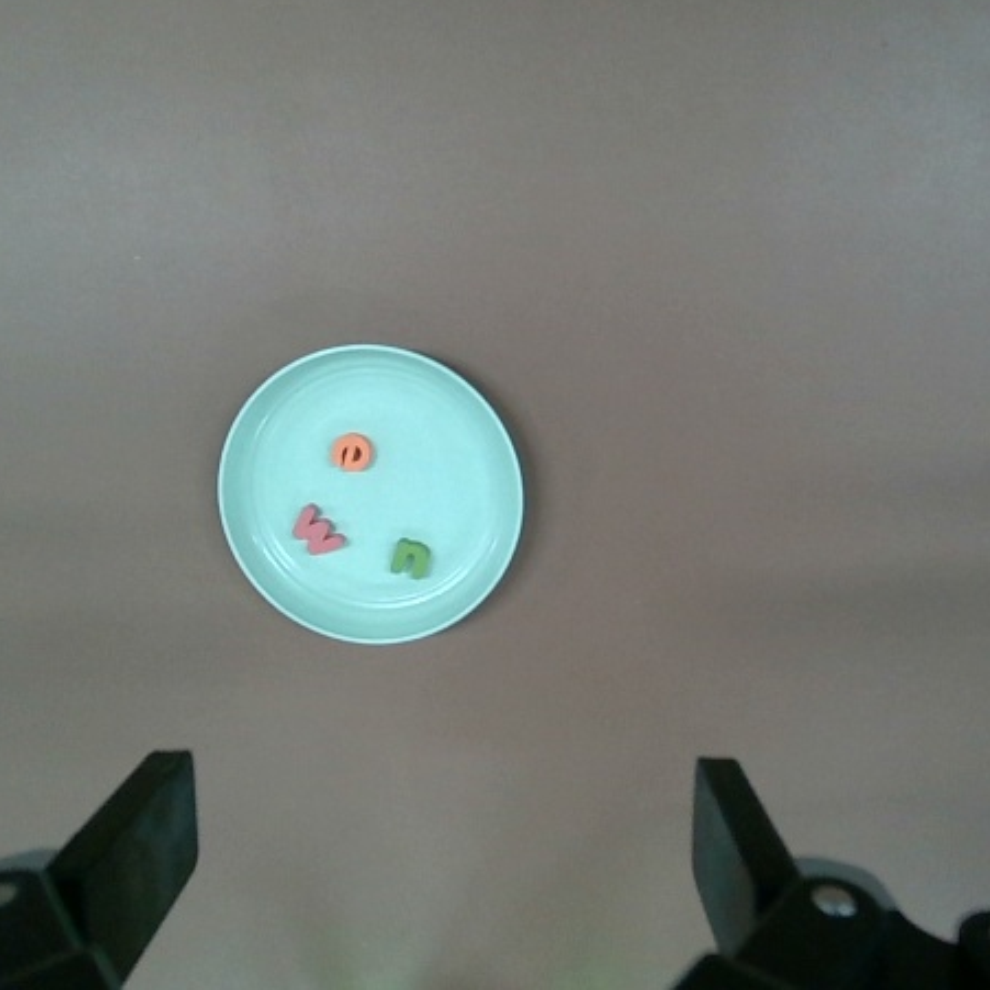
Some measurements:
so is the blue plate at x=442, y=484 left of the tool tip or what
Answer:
yes
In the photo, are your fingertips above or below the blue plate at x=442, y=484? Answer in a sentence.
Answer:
The fingertips appear below the blue plate at x=442, y=484 in the photo.
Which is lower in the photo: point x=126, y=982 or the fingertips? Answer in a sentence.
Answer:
In the photo, point x=126, y=982 appears lower than the fingertips.
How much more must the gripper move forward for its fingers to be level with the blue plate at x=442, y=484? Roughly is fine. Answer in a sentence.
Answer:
Moving straight along its axis, the tool tip reaches the level of the blue plate at x=442, y=484 after 16 in.
